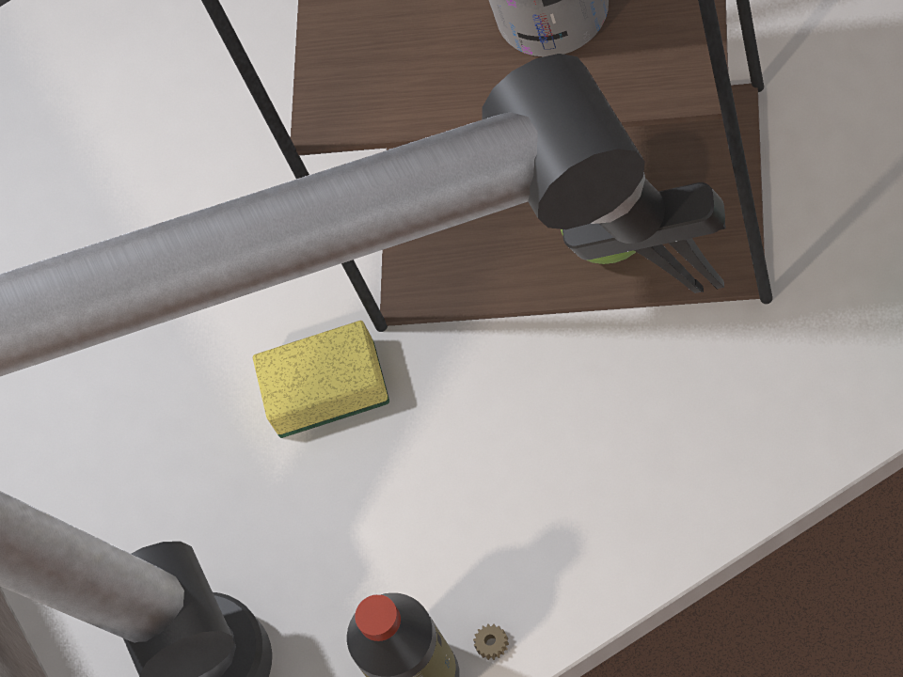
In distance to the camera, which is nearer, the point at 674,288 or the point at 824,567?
the point at 674,288

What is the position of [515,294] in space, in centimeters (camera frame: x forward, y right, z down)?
(195.2, 5.1, -3.5)

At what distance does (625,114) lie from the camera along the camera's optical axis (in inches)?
66.13

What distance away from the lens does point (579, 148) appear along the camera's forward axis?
56.85 inches

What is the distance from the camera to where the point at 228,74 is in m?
2.111

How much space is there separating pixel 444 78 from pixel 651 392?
32.7 centimetres

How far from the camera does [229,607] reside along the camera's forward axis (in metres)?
1.854

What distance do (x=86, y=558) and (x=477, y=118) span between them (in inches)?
15.94

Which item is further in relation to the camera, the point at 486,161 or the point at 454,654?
the point at 454,654

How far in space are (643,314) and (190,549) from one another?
41.0 centimetres

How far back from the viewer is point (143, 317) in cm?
139.5

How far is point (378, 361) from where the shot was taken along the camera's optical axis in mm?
1953

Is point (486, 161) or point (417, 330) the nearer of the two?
point (486, 161)

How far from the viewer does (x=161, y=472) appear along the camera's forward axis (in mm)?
1956

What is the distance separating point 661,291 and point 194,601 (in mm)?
453

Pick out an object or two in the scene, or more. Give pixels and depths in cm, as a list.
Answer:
- sponge (320, 379): 191.9 cm
- bottle (398, 639): 172.4 cm

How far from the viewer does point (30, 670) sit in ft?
6.574

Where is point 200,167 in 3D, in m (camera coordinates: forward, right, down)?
(2.075, -0.213, -0.145)
